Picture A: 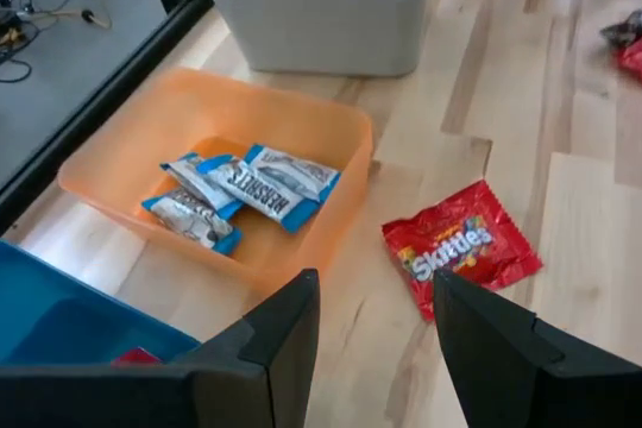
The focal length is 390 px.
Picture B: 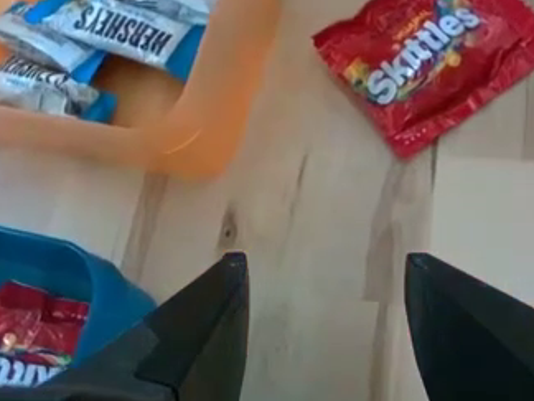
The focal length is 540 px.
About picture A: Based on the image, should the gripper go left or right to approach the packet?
right
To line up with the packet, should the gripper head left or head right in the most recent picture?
left
